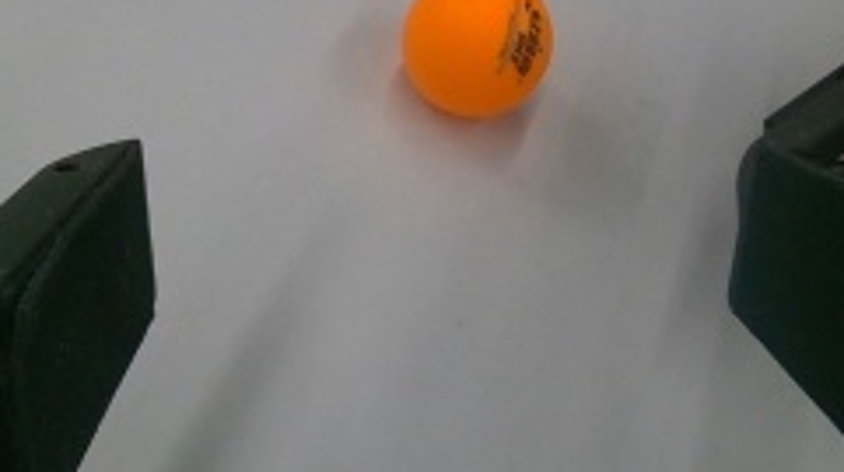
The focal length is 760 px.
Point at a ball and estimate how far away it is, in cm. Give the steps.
Pixel: (481, 40)
Endpoints: (404, 43), (551, 43)
Apparent size = 551 - 404 = 147 px
Actual size: about 3.7 cm
Distance = focal length * actual size / apparent size = 760 * 3.7 / 147 = 19.1 cm
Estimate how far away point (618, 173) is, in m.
0.218
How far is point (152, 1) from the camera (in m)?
0.213
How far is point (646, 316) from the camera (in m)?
0.196
